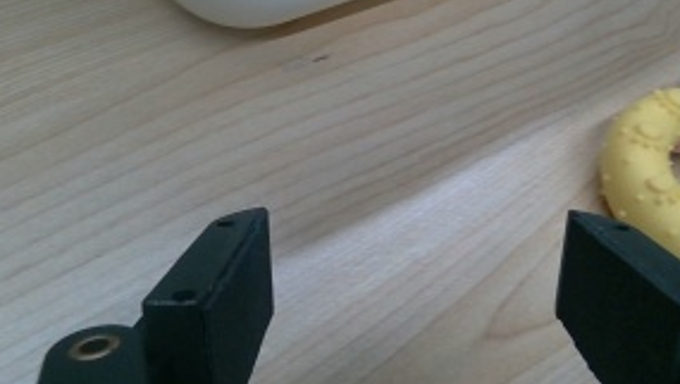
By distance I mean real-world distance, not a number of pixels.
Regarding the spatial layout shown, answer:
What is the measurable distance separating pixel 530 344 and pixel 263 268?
8.0 centimetres

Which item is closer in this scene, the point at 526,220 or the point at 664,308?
the point at 664,308

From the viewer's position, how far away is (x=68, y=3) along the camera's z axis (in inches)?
7.40

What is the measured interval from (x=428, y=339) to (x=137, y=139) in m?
0.104

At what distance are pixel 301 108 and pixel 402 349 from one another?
3.29 inches

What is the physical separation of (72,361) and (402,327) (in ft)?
0.288

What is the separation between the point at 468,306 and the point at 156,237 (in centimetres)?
8.8

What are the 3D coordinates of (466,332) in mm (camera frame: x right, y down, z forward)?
(34, 38, 136)

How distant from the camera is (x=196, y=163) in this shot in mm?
158

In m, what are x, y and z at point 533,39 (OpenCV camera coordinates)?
(0.074, -0.058, 0.197)

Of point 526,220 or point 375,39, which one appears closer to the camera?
point 526,220

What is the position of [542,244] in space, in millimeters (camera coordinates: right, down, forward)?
(61, 16, 151)

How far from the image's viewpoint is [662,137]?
14.8 centimetres

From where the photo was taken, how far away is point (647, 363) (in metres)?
0.070

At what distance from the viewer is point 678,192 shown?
0.139 metres

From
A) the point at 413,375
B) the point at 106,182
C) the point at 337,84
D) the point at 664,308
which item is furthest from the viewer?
the point at 337,84

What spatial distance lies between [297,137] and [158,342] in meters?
0.104

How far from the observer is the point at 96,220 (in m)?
0.146

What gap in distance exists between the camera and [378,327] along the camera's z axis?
135mm

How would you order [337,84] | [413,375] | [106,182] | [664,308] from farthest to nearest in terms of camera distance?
[337,84] > [106,182] > [413,375] > [664,308]

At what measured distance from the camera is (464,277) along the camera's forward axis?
144 millimetres

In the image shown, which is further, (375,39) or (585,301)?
(375,39)

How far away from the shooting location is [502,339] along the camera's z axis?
0.135 metres
